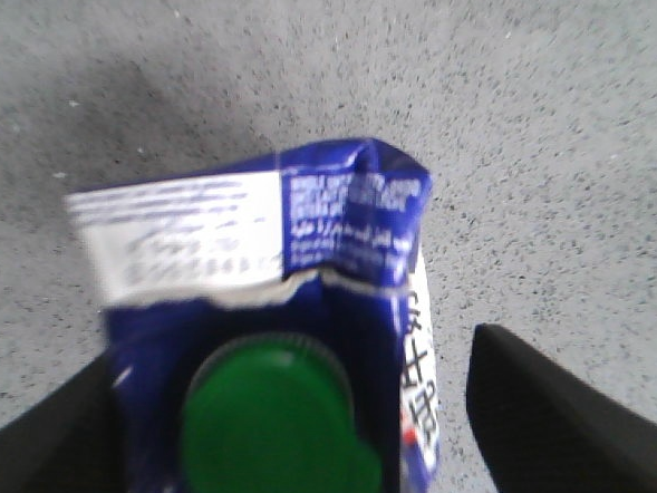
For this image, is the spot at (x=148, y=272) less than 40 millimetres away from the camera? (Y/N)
N
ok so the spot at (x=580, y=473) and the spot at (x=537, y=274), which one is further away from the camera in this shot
the spot at (x=537, y=274)
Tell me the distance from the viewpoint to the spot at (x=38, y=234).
approx. 322 millimetres
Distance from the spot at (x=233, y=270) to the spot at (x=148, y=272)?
approx. 16 millimetres
